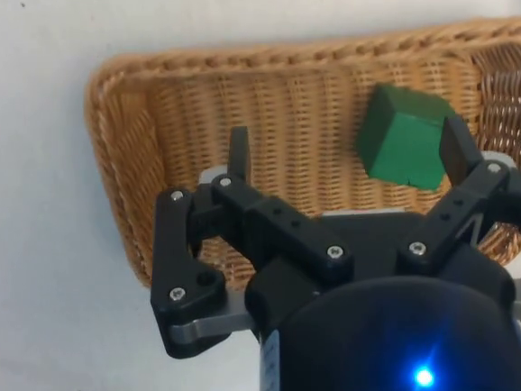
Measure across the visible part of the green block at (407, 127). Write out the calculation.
True size ≈ 6.7 cm
Edge pixels: (394, 182), (416, 91)
Apparent size = √((416 - 394)² + (182 - 91)²) = 94 px
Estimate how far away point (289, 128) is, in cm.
40.1
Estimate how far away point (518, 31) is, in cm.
32.4
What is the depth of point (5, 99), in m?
0.389
